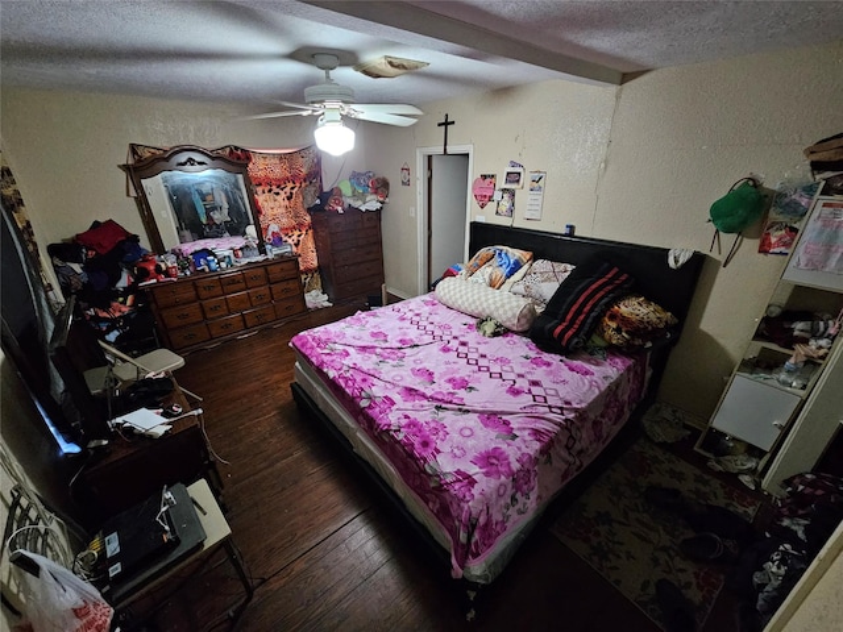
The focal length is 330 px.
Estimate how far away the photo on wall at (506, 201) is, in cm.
314.5
